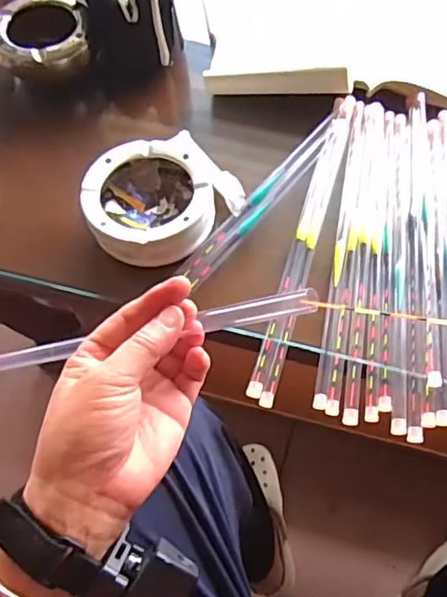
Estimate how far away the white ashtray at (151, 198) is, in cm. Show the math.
Endpoints: (99, 246), (204, 152)
Physical size: about 16.3 cm
Size in pixels = sqrt((204 - 99)^2 + (246 - 152)^2) = 141 px
Focal length: about 540 px
Distance = focal length * physical size / size in pixels = 540 * 16.3 / 141 = 62.4 cm
